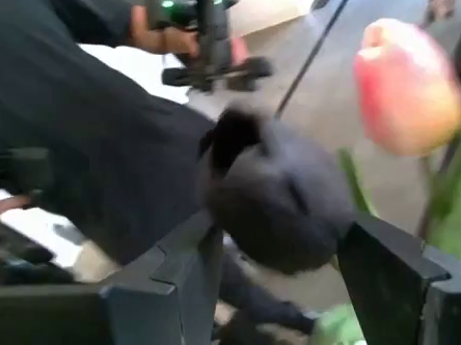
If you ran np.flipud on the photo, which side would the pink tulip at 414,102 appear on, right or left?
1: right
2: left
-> 1: right
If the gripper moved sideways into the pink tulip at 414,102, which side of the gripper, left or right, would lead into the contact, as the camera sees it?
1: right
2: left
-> 1: right
